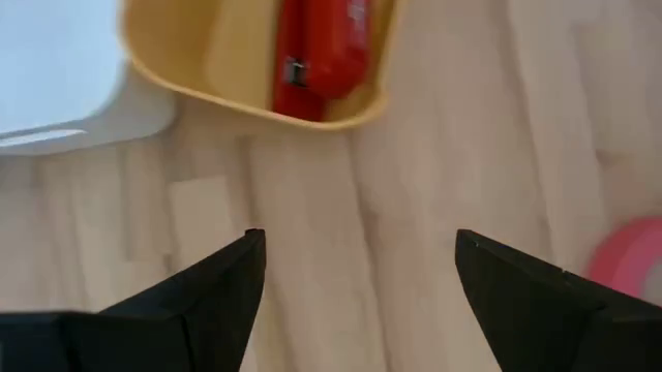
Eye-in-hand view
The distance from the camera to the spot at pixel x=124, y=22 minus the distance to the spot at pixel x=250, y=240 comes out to 74 millimeters.
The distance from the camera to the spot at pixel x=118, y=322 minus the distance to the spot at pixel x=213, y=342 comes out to -27 millimeters.
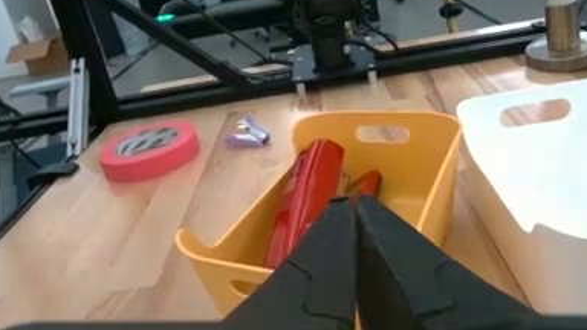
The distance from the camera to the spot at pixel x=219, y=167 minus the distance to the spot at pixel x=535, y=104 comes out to 159 millimeters.
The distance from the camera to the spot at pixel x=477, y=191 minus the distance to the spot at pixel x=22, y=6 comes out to -3272 millimeters.
